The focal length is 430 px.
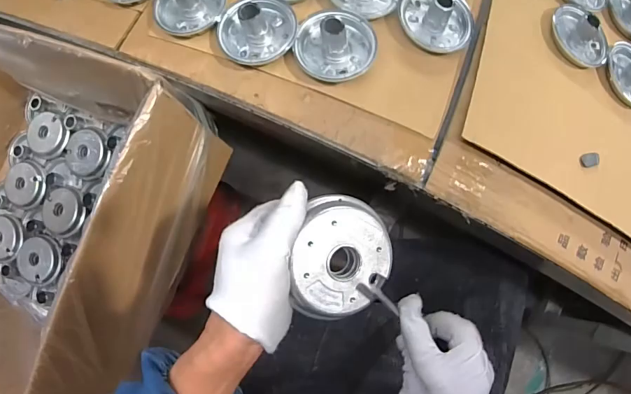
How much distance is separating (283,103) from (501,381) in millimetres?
445

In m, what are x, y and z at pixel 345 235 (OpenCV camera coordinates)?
(0.021, 0.027, 0.304)

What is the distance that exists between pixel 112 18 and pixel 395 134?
1.287ft

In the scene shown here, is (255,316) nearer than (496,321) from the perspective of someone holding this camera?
Yes

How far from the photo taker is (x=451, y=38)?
48.9cm

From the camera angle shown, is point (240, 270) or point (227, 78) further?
point (227, 78)

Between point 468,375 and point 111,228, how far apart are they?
36.5 cm

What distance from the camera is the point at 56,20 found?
50.0cm

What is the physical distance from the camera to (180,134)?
18.61 inches

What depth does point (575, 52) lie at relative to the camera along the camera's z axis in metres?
0.49

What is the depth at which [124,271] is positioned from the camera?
0.46 meters

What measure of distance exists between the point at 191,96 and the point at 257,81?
9.4cm

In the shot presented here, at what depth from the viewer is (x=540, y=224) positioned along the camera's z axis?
45.6 centimetres

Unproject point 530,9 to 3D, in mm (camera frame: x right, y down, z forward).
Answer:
(305, -250, 498)

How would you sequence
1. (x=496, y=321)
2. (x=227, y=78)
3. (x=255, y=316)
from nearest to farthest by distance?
(x=255, y=316), (x=227, y=78), (x=496, y=321)

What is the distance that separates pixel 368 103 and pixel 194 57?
213 millimetres

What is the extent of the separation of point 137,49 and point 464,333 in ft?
1.57

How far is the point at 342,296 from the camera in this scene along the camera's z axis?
0.30 metres

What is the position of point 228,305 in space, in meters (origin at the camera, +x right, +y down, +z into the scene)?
(-0.056, 0.071, 0.271)

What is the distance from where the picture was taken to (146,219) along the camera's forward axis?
0.47m

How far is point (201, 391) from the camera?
11.26 inches

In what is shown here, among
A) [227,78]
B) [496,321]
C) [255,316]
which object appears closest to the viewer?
[255,316]

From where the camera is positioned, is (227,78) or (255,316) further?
(227,78)
